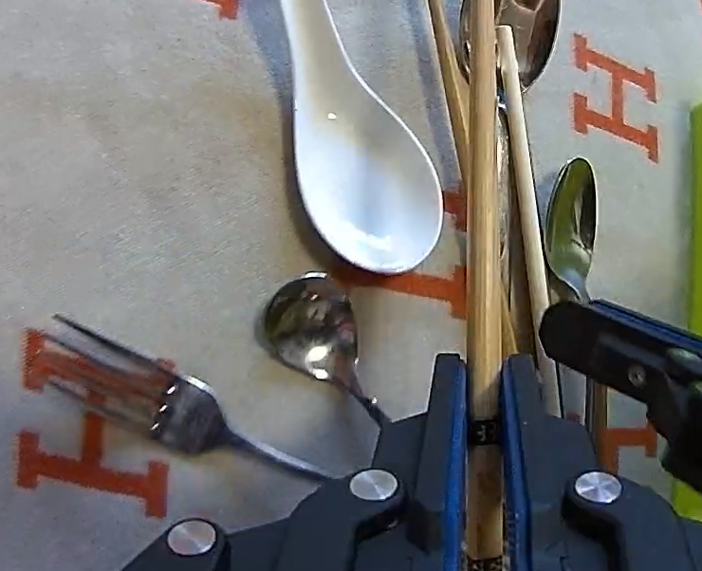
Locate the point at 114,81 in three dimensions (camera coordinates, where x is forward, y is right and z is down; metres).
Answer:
(0.157, -0.073, -0.058)

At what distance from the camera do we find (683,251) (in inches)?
8.30

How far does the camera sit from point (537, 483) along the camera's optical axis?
8.1cm

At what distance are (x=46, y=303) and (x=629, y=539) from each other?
14.9 cm

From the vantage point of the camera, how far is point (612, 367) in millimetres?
141

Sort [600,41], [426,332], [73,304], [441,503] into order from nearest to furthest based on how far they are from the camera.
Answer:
[441,503] < [73,304] < [426,332] < [600,41]

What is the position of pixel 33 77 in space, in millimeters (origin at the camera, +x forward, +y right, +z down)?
(150, -99, -58)

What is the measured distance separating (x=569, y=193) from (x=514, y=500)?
12.9 cm

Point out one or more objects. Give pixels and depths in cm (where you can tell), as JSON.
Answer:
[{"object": "wooden chopstick", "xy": [481, 115]}, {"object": "fork", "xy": [135, 391], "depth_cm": 15.2}, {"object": "orange-lettered cloth", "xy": [2, 58], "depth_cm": 14.7}, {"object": "small spoon", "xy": [310, 324], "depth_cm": 15.8}]

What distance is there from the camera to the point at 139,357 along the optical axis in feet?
0.504

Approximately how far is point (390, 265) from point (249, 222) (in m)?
0.042

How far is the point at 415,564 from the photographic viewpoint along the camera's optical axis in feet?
0.237

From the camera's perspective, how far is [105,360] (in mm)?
151

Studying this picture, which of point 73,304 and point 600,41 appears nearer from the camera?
point 73,304

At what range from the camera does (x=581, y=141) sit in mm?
201

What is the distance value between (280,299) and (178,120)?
0.060 meters

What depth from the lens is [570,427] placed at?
9.3 centimetres

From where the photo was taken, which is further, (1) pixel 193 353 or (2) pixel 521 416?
(1) pixel 193 353
